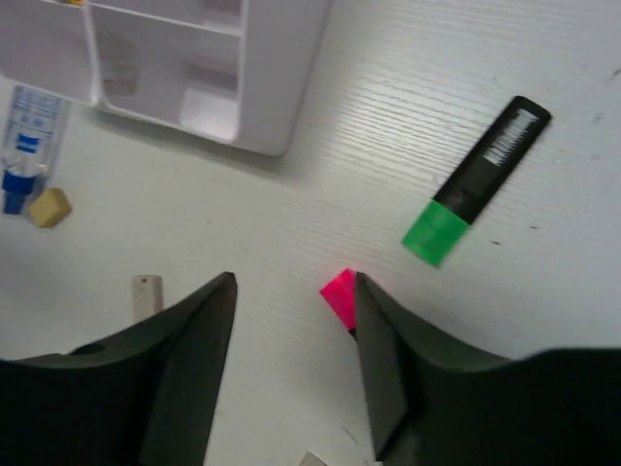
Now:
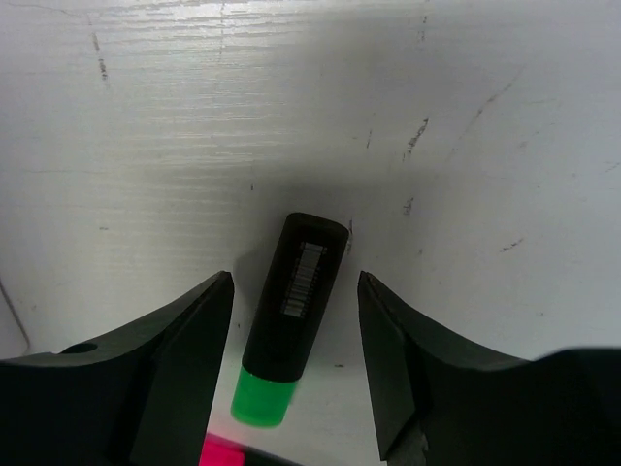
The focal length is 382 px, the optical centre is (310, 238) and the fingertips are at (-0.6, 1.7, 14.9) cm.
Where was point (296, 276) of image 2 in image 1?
[506, 132]
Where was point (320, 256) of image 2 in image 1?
[530, 123]
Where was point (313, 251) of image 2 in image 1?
[526, 118]
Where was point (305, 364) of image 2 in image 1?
[478, 215]
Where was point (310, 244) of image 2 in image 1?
[525, 111]
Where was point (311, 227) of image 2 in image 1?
[530, 102]
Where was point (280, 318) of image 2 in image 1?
[481, 162]
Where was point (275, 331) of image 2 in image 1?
[473, 171]
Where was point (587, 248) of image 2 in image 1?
out of view
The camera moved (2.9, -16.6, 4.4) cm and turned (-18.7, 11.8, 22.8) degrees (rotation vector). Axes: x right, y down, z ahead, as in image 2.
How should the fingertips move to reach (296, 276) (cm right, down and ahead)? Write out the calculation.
In image 1: (506, 132)
Lens distortion: small
Without the rotation = (506, 132) rotated by (18.7, -11.8, -22.8) degrees = (356, -69)
Parallax in y = -69 − 276 = -345 px
Pixels from centre = -69 − 238 = -307 px
Depth = (focal length × move down − pixels from centre × move ahead) / parallax = (382 × (-16.6) − (-307) × 4.4) / (-345) = (-6341.2 − (-1350.8)) / (-345) = -4990.4 / (-345) = 14.5 cm
Right of the camera = (x − centre x) × depth / focal length = (296 − 310) × 14.5 / 382 = -0.5 cm
Down from the camera = (y − centre y) × depth / focal length = (276 − 238) × 14.5 / 382 = 1.4 cm
Offset = (right, down, depth) − fingertips = (-0.5, 1.4, 14.5) − (-0.6, 1.7, 14.9) = (0.1, -0.3, -0.4) cm
Between the fingers? yes
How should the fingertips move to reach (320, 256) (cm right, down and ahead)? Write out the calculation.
In image 1: (530, 123)
Lens distortion: small
Without the rotation = (530, 123) rotated by (18.7, -11.8, -22.8) degrees = (377, -89)
Parallax in y = -89 − 256 = -345 px
Pixels from centre = -89 − 238 = -327 px
Depth = (focal length × move down − pixels from centre × move ahead) / parallax = (382 × (-16.6) − (-327) × 4.4) / (-345) = (-6341.2 − (-1438.8)) / (-345) = -4902.4 / (-345) = 14.2 cm
Right of the camera = (x − centre x) × depth / focal length = (320 − 310) × 14.2 / 382 = 0.4 cm
Down from the camera = (y − centre y) × depth / focal length = (256 − 238) × 14.2 / 382 = 0.7 cm
Offset = (right, down, depth) − fingertips = (0.4, 0.7, 14.2) − (-0.6, 1.7, 14.9) = (1.0, -1.0, -0.7) cm
Between the fingers? maybe
